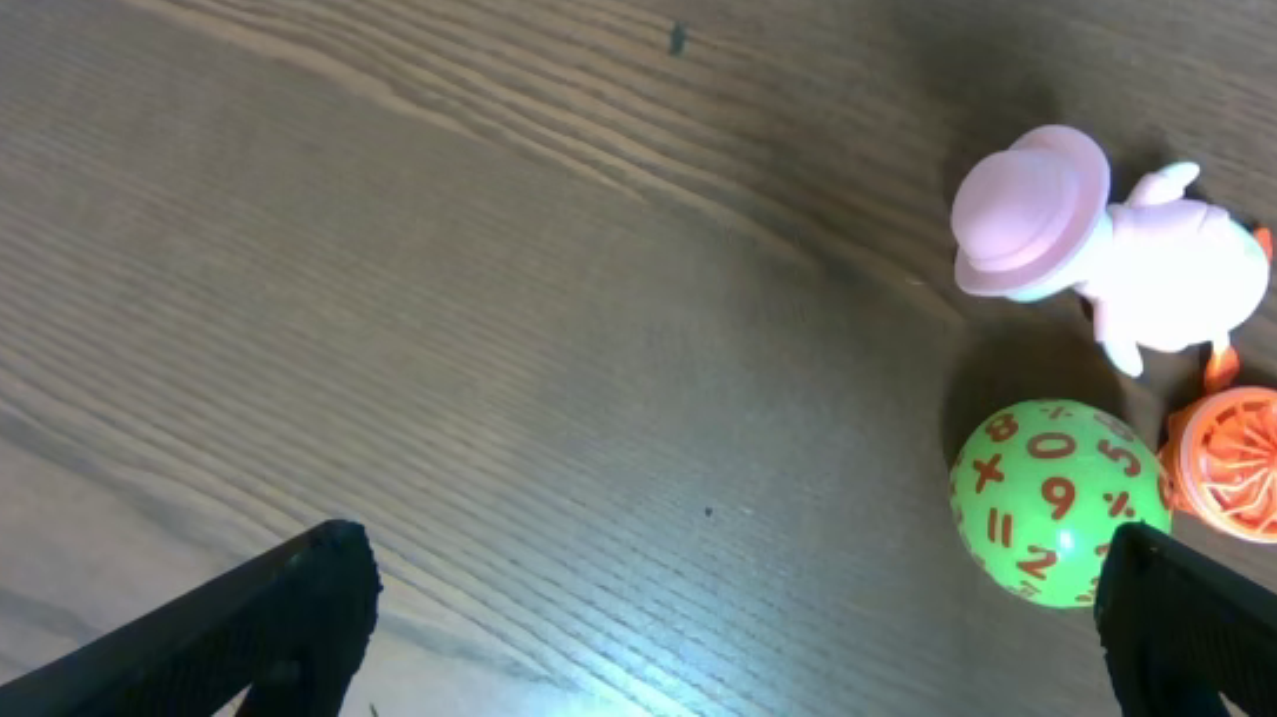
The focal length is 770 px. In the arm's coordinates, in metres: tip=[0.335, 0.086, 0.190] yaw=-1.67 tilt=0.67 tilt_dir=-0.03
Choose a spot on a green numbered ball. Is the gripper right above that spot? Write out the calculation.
Green numbered ball: pixel (1054, 468)
Going straight down, the gripper lands at: (744, 495)
Gap right in the picture ≈ 0.093 m
Gap up in the picture ≈ 0.011 m
Picture right, in the arm's axes = (cos(yaw), sin(yaw)) = (cos(-1.67), sin(-1.67)) = (-0.099, -0.995)
Picture up, in the arm's axes = (-sin(yaw), cos(yaw)) = (0.995, -0.099)
Move = gap right × picture right + gap up × picture up = 0.093 × (-0.099, -0.995) + 0.011 × (0.995, -0.099) = (0.002, -0.094) m
Goal = tip + move = (0.335, 0.086) + (0.002, -0.094) = (0.337, -0.008) m
Length of the move = √(0.002² + (-0.094)²) = 0.094 m
Lined up (within 0.02 m)? 0.094 ≥ 0.02, so no
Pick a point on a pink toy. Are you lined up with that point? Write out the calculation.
Pink toy: pixel (1165, 262)
Going straight down, the gripper lands at: (744, 495)
Gap right in the picture ≈ 0.144 m
Gap up in the picture ≈ 0.080 m
Picture right, in the arm's axes = (cos(yaw), sin(yaw)) = (cos(-1.67), sin(-1.67)) = (-0.099, -0.995)
Picture up, in the arm's axes = (-sin(yaw), cos(yaw)) = (0.995, -0.099)
Move = gap right × picture right + gap up × picture up = 0.144 × (-0.099, -0.995) + 0.080 × (0.995, -0.099) = (0.065, -0.151) m
Goal = tip + move = (0.335, 0.086) + (0.065, -0.151) = (0.400, -0.065) m
Length of the move = √(0.065² + (-0.151)²) = 0.164 m
Lined up (within 0.02 m)? 0.164 ≥ 0.02, so no
